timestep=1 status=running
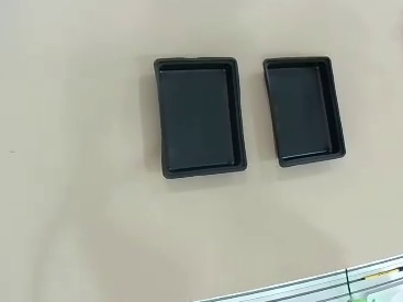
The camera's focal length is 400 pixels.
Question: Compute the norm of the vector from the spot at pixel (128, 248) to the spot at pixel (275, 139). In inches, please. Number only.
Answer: 12.1

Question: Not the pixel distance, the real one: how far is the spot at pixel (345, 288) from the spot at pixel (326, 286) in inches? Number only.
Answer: 2.2

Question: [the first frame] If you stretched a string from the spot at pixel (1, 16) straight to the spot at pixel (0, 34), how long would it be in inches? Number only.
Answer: 1.3

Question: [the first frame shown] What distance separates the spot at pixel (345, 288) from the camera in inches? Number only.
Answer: 34.0

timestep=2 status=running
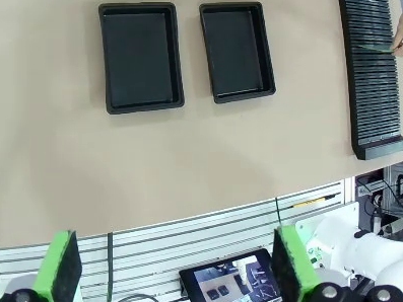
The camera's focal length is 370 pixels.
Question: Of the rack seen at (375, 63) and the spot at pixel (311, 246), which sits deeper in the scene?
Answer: spot at pixel (311, 246)

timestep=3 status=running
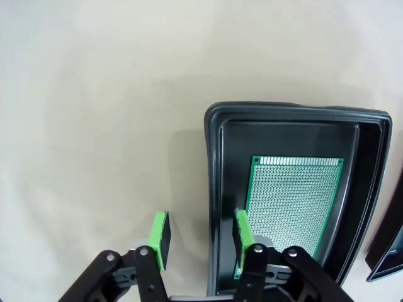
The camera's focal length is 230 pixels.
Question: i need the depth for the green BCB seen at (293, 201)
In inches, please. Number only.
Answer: 6.6

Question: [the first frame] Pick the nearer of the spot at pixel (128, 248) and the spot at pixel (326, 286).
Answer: spot at pixel (128, 248)

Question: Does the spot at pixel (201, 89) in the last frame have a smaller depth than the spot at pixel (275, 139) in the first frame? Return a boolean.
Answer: True

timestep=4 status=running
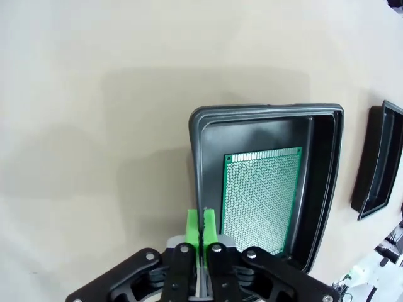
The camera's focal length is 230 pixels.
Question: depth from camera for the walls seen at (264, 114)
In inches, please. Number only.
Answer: 5.4

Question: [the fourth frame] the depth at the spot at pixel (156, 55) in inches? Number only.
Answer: 6.1

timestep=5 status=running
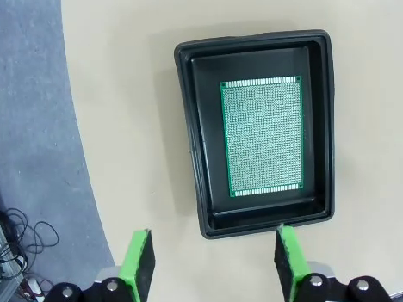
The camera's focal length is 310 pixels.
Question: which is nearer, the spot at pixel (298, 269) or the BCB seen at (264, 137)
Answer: spot at pixel (298, 269)

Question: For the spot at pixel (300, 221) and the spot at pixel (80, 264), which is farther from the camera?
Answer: spot at pixel (80, 264)

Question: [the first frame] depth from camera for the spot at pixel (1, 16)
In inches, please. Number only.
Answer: 23.1

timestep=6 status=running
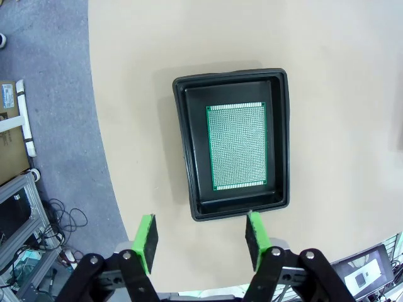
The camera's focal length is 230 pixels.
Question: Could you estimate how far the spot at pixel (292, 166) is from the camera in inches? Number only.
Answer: 12.6

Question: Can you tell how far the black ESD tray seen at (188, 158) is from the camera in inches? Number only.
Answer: 10.8

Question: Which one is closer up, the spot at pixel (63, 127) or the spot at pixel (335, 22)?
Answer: spot at pixel (335, 22)

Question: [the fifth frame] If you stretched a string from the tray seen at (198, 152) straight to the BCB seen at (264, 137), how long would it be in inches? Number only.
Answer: 2.7

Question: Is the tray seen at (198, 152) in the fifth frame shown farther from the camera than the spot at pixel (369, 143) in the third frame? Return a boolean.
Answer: True

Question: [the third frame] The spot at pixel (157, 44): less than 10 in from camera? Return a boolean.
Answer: True

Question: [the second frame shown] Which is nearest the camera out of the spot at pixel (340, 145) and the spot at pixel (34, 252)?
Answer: spot at pixel (34, 252)

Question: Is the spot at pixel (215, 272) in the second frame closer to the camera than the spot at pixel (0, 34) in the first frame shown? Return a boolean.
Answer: False

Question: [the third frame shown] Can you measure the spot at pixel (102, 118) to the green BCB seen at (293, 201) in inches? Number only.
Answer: 6.1

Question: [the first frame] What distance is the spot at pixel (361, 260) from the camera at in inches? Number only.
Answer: 28.6

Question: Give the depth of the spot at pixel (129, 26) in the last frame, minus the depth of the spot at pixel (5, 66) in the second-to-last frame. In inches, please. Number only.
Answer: -33.1

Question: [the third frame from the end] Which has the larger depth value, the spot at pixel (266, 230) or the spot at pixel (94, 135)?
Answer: spot at pixel (266, 230)

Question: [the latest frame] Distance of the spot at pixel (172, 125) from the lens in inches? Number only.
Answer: 11.6

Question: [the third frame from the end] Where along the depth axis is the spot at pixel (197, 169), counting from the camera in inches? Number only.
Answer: 5.1

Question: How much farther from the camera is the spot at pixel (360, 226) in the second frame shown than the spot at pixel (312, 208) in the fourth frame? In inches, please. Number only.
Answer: 76.4

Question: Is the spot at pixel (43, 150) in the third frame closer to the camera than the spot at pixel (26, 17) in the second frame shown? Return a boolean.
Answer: True

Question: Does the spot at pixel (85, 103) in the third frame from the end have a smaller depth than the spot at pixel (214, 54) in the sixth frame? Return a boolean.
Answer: True

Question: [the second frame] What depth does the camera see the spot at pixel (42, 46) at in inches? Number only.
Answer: 22.2

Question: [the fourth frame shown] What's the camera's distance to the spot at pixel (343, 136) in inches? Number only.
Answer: 10.2

